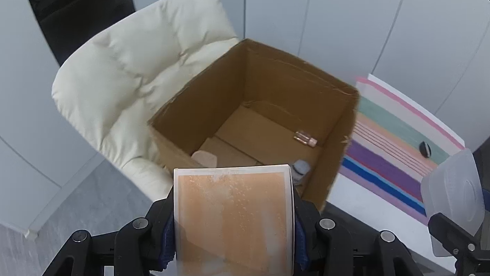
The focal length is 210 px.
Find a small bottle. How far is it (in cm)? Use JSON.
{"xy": [305, 138], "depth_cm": 52.8}
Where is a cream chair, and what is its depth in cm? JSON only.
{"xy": [136, 73], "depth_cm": 44.9}
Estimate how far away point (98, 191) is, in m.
0.870
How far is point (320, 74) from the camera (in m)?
0.401
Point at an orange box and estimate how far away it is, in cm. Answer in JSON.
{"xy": [233, 220], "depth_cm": 8.0}
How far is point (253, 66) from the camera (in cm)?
49.2
